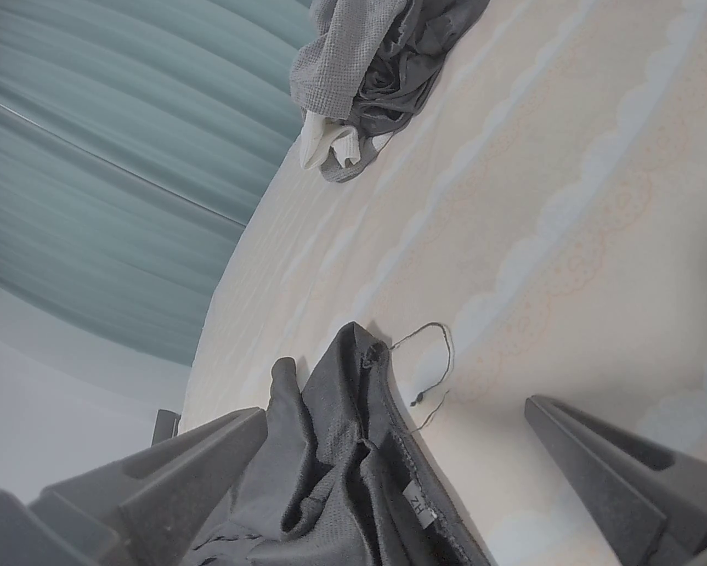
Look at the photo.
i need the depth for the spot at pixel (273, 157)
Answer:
about 1454 mm
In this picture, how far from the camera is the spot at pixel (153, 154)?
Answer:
about 1314 mm
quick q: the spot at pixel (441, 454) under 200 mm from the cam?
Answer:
yes
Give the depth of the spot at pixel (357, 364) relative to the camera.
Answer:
about 150 mm
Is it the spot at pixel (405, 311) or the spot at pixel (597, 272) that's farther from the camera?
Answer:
the spot at pixel (405, 311)
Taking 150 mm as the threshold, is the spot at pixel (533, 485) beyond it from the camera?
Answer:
no
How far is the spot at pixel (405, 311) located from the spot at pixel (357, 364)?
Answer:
about 38 mm
